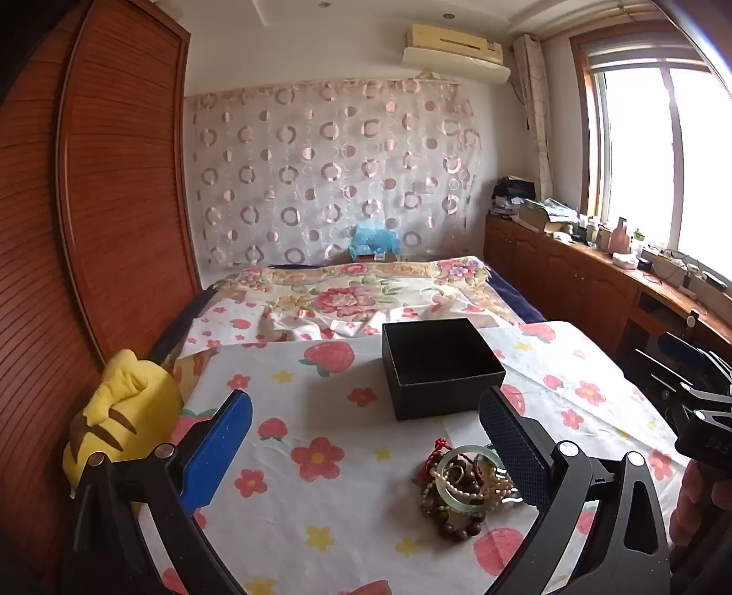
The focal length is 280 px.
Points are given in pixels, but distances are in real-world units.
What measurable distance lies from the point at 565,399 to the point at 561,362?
0.294ft

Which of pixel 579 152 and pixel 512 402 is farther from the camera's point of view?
pixel 579 152

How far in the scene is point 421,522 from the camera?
191 mm

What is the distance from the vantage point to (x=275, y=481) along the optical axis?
0.751 ft

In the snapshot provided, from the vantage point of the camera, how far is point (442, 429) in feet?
0.943

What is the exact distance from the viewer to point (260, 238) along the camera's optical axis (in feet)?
6.631

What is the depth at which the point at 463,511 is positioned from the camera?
0.611 feet

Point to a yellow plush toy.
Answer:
(123,412)

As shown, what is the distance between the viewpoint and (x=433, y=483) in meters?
0.216

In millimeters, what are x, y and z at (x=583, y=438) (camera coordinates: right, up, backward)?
(263, -154, -239)

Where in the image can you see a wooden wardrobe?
(114,182)

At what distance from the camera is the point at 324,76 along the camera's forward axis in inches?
59.75

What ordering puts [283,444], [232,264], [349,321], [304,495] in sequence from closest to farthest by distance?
[304,495], [283,444], [349,321], [232,264]

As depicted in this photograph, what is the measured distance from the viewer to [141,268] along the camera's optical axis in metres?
0.753

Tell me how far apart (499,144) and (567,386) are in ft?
7.555

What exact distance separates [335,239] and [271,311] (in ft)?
3.926

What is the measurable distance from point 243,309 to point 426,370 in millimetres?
890

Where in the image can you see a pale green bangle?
[460, 476]

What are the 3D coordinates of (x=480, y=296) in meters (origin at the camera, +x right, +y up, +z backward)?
(0.522, 0.066, -1.209)

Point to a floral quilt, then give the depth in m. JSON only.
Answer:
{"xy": [357, 293], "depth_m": 1.271}

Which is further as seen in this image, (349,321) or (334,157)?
(334,157)
